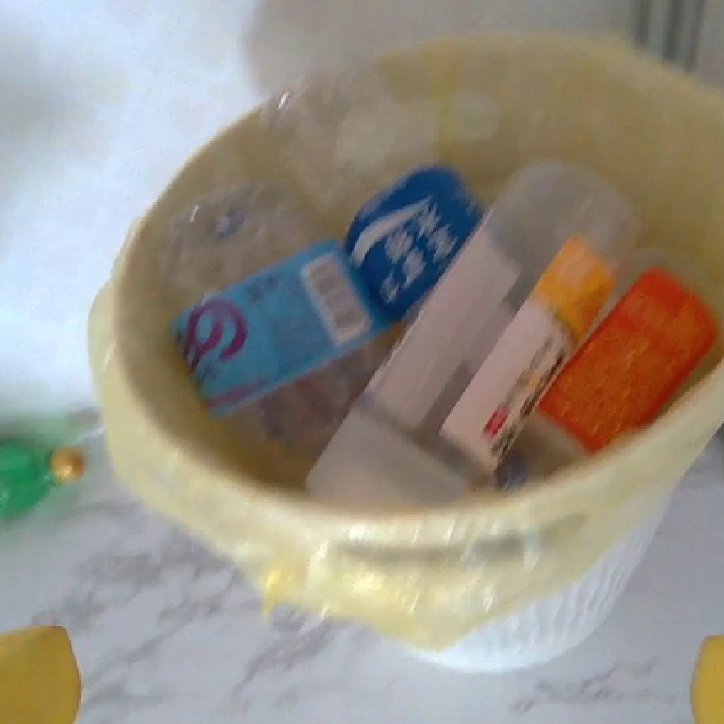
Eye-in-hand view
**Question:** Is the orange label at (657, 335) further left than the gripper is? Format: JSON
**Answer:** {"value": false}

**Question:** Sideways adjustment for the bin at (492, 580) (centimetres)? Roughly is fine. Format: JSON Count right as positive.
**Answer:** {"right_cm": 3}

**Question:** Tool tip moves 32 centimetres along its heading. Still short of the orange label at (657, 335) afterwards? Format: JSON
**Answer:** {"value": false}

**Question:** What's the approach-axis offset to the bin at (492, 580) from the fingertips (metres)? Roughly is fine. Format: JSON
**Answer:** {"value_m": 0.10}

